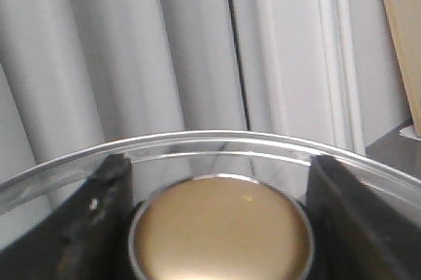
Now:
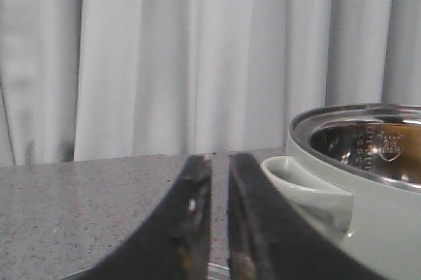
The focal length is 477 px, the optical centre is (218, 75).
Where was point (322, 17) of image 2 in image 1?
[90, 135]
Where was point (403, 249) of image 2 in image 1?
out of view
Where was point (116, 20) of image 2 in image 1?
out of view
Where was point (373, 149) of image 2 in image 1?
out of view
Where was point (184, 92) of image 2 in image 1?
out of view
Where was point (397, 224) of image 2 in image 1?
out of view
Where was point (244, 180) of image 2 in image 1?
on the gripper
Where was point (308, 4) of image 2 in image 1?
[65, 123]
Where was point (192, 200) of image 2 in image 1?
on the gripper
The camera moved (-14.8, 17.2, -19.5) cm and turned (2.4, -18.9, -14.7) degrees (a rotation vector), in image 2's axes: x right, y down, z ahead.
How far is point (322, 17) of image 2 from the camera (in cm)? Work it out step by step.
In image 1: (90, 135)
Lens distortion: small
Without the rotation = (90, 135) rotated by (-2.4, 18.9, 14.7) degrees = (235, 139)
Shift in y = 139 − 17 = 122 px
Pixels from centre = 139 − 75 = 64 px
Depth = (focal length × move down − pixels from centre × move ahead) / shift = (477 × 17.2 − 64 × (-19.5)) / 122 = (8204.4 − (-1248)) / 122 = 9452.4 / 122 = 77.5 cm
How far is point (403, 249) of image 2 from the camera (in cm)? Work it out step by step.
In image 1: out of view, so can't triangulate
Estimated depth ≈ 28.9 cm
